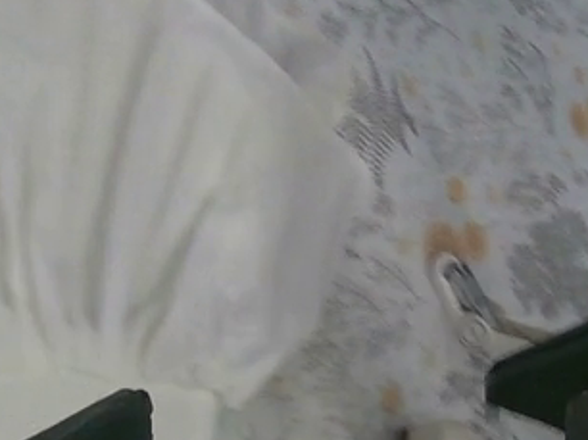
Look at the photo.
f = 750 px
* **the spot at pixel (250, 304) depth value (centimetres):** 34.8
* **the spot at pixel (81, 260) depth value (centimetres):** 30.7
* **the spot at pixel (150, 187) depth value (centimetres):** 33.2
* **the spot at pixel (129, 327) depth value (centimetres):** 30.8
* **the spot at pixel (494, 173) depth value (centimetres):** 58.0
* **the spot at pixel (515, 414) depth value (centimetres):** 26.8
